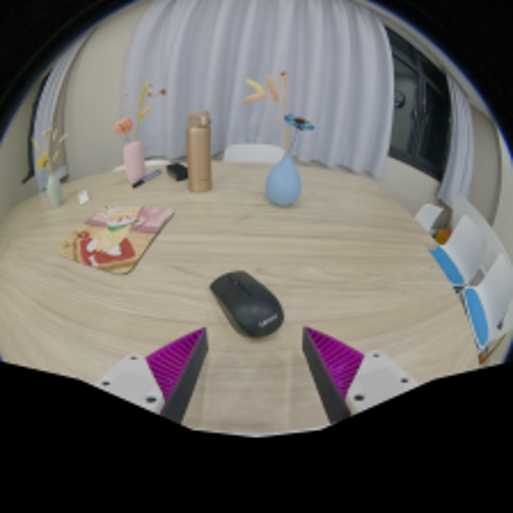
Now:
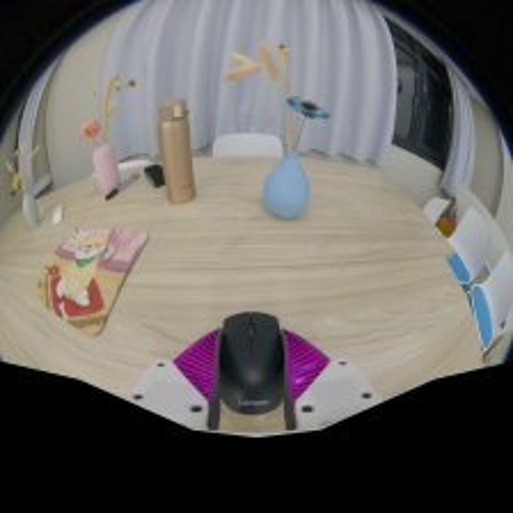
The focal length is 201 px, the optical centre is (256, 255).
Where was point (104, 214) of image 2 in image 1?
[132, 197]
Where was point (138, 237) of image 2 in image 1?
[165, 211]
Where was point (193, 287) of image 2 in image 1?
[210, 243]
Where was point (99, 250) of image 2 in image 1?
[131, 220]
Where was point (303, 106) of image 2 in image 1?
[294, 121]
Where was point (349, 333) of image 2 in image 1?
[327, 280]
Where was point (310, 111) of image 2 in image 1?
[299, 124]
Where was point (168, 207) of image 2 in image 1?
[189, 194]
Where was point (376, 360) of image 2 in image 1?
[351, 303]
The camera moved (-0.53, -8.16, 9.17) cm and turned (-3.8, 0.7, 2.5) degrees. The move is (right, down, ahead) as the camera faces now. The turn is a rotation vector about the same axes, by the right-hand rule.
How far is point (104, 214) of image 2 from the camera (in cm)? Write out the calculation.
In image 1: (132, 197)
Lens distortion: too large to triangulate
Estimated depth ≈ 35.9 cm
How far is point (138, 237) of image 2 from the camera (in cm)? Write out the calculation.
In image 1: (165, 211)
Lens distortion: too large to triangulate
Estimated depth ≈ 30.6 cm
